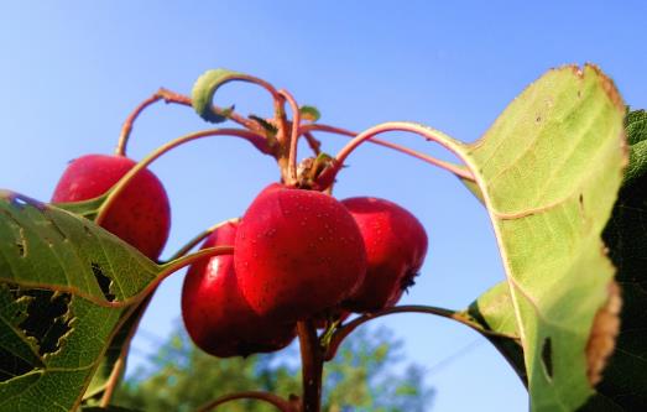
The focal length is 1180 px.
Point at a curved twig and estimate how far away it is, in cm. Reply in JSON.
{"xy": [406, 309], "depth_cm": 22.1}
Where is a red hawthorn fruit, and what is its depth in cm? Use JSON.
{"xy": [297, 253], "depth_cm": 18.6}
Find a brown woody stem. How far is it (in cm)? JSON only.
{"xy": [292, 136], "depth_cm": 21.8}
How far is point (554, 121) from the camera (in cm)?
17.1
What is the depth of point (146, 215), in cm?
22.2
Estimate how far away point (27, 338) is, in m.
0.170
